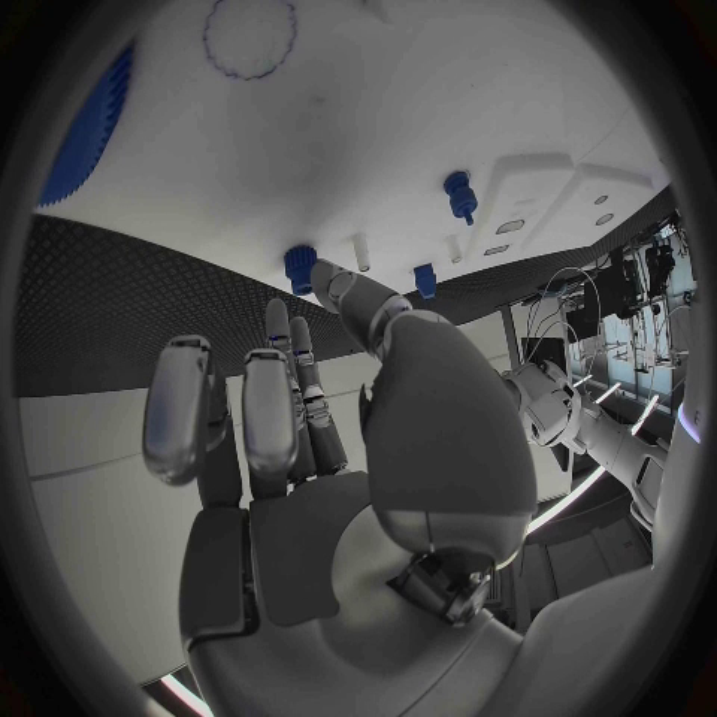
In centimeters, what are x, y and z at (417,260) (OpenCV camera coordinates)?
(6.1, -7.4, 17.5)

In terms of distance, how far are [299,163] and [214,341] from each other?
262 millimetres

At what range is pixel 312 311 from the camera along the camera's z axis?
25.6 cm

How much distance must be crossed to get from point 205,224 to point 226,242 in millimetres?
17

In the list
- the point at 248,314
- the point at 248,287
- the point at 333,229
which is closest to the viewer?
the point at 333,229

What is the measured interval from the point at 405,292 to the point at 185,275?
0.240 metres

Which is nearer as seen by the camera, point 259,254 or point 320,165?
point 320,165

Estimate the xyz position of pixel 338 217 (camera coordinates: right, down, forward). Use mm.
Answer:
(-8, -63, 101)

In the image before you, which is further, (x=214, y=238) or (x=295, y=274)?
(x=295, y=274)

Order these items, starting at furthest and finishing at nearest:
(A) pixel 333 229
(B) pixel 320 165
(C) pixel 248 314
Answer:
(C) pixel 248 314 > (A) pixel 333 229 > (B) pixel 320 165

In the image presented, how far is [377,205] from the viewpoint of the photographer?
0.098m

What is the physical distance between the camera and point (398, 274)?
0.647 feet

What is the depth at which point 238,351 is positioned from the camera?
14.09 inches

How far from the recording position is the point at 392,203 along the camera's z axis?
0.325 ft

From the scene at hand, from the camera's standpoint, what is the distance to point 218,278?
12.6 cm

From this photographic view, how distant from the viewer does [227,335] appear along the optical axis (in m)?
0.249

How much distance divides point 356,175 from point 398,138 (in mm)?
23

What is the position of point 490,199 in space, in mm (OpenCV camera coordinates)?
(85, -78, 91)

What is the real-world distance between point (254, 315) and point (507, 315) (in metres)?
0.955

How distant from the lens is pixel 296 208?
0.086 metres

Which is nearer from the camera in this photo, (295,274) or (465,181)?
(465,181)

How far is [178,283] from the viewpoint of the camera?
10.8 cm

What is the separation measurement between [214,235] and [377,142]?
0.084 meters
